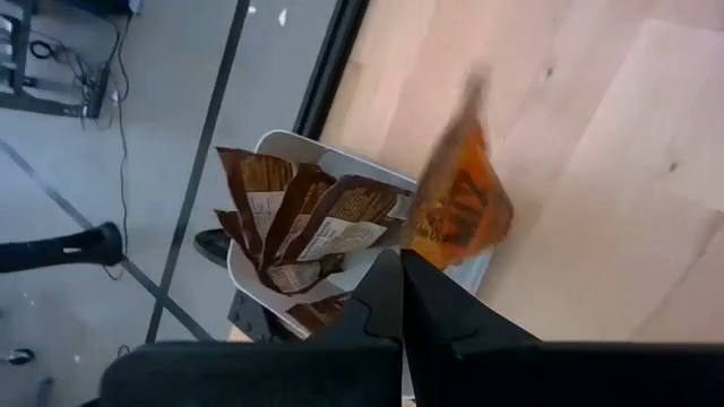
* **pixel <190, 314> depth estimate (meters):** 1.774
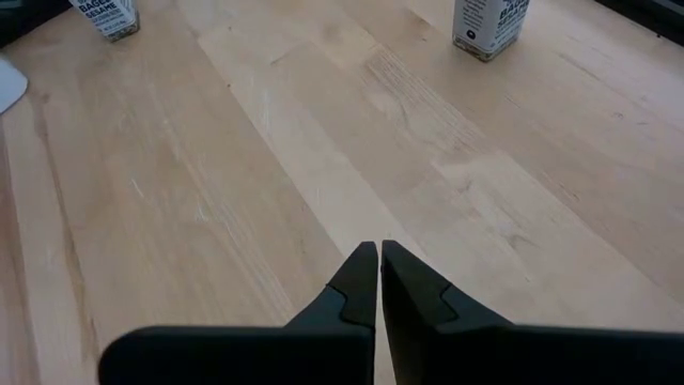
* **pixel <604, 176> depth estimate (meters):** 0.230
